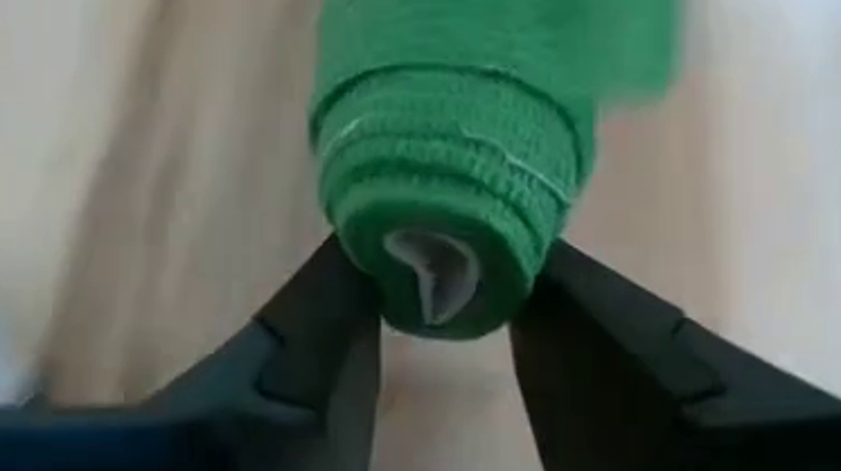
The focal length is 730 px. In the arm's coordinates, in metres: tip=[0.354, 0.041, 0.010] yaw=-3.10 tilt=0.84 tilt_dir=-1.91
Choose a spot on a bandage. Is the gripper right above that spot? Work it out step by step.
Bandage: at (479, 34)
Where the gripper would land: (444, 266)
Error right in the image ≈ -0.012 m (measured parallel to the ground, though from here the point appears right of the landing spot)
Error up in the image ≈ 0.019 m
Image right, in the arm's axes = (cos(yaw), sin(yaw)) = (cos(-3.10), sin(-3.10)) = (-0.999, -0.042)
Image up, in the arm's axes = (-sin(yaw), cos(yaw)) = (0.042, -0.999)
Move = error right × image right + error up × image up = -0.012 × (-0.999, -0.042) + 0.019 × (0.042, -0.999) = (0.013, -0.018) m
Target = tip + move = (0.354, 0.041) + (0.013, -0.018) = (0.367, 0.023) m
Distance to move = √(0.013² + (-0.018)²) = 0.022 m
Lined up (within 0.02 m)? 0.022 ≥ 0.02, so no
